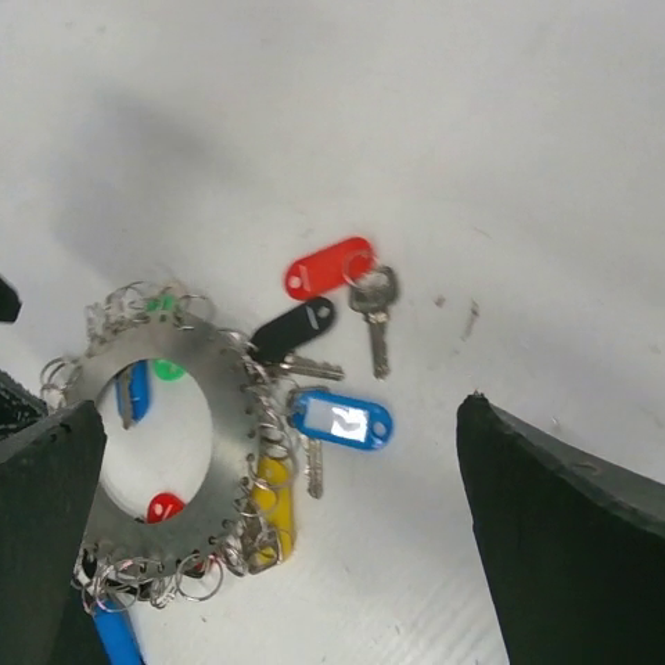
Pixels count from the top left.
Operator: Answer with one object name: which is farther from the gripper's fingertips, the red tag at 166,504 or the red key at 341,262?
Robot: The red tag.
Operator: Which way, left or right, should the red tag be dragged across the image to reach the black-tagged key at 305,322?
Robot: Right.
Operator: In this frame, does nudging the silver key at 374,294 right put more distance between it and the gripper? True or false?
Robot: True.
